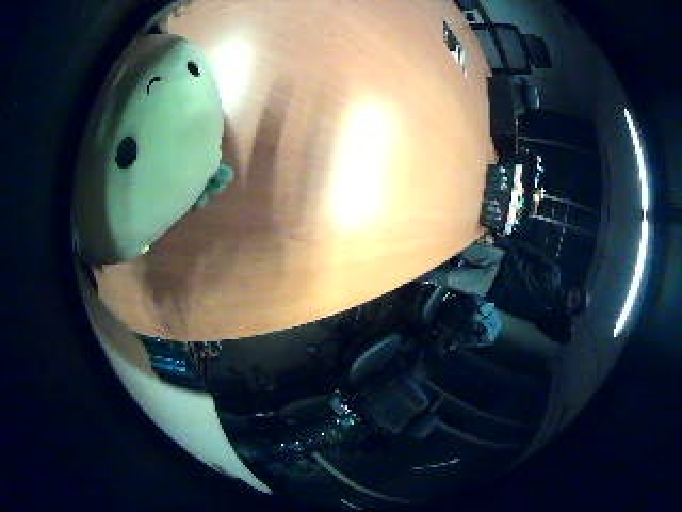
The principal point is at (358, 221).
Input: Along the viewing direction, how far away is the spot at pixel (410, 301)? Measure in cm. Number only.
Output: 185.8
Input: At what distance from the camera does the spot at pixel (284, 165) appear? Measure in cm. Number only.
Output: 12.9
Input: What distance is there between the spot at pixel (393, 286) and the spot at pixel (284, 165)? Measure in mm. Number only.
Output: 281
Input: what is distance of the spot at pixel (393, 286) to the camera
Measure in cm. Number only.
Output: 29.5
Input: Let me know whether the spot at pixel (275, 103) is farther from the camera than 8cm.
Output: yes
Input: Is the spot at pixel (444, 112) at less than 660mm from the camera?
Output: yes
